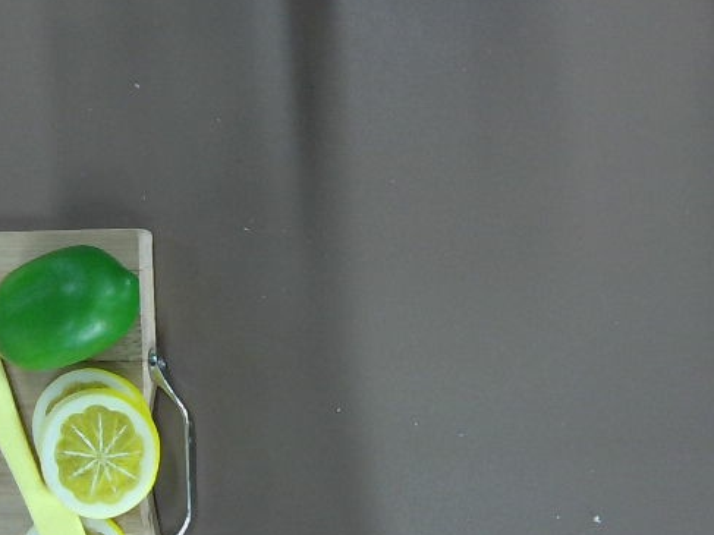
Relative to the camera, the spot at (229, 310) sits at a depth of 13 inches.
As far as I can tell, the spot at (568, 6) is 13 inches from the camera.
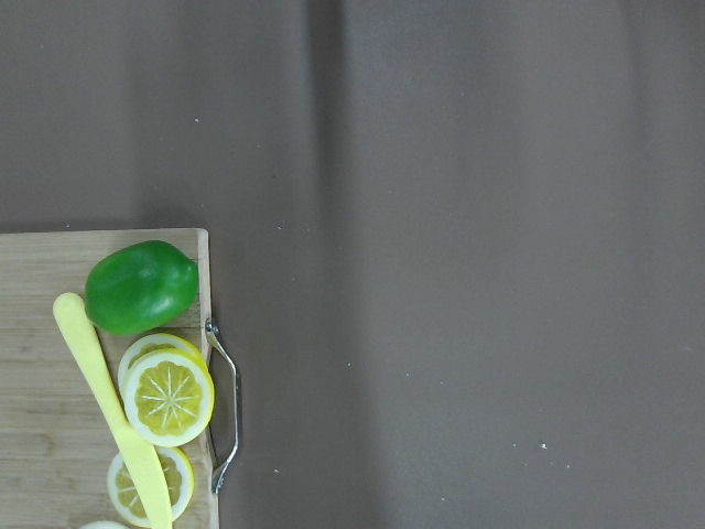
Relative to the camera, the spot at (553, 166) sits at a depth of 13 inches.
As far as I can tell, the spot at (231, 90) is 13 inches from the camera.
